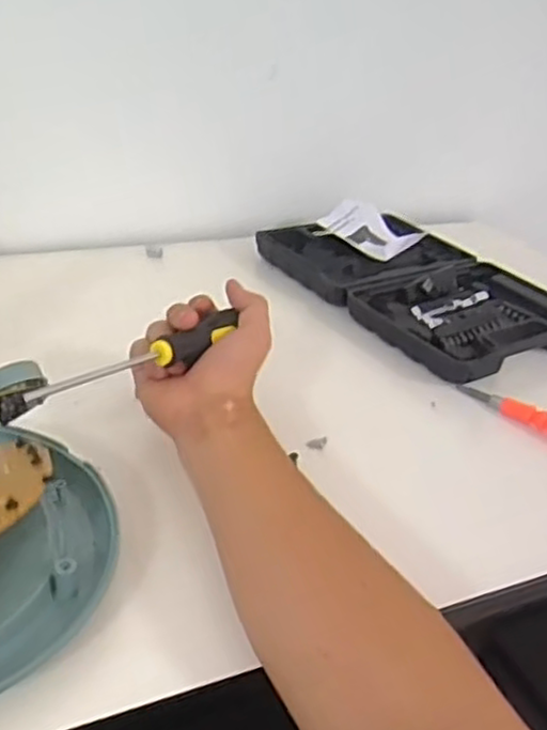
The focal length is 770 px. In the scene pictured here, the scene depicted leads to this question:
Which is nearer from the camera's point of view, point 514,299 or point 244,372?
point 244,372

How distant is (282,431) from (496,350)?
0.220 meters

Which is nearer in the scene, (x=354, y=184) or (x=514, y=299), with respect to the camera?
(x=514, y=299)

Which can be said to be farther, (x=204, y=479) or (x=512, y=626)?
(x=512, y=626)

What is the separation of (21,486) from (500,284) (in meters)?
0.566

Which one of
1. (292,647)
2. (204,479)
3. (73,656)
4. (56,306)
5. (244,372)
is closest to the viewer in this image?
(292,647)

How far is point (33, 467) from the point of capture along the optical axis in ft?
1.528

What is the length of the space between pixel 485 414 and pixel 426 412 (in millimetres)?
49

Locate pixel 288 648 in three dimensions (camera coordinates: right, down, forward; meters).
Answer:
(0.008, 0.142, 0.379)

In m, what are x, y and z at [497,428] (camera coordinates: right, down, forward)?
(0.184, 0.052, 0.623)

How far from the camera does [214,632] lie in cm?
42.4

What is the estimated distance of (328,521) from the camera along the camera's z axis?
0.436 m

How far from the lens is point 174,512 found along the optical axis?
0.511 metres

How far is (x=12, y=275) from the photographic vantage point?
32.02 inches

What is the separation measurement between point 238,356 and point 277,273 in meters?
0.326

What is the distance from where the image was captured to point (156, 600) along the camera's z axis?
1.462 ft

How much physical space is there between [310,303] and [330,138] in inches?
16.01

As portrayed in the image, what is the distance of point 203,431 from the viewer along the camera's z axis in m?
0.505

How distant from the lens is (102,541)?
1.537 feet

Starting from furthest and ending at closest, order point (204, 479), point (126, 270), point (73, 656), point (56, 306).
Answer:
point (126, 270) → point (56, 306) → point (204, 479) → point (73, 656)

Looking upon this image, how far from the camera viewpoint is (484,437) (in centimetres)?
61.3

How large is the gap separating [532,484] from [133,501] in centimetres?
29.8

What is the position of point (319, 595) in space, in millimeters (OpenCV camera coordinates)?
(24, 117, 385)
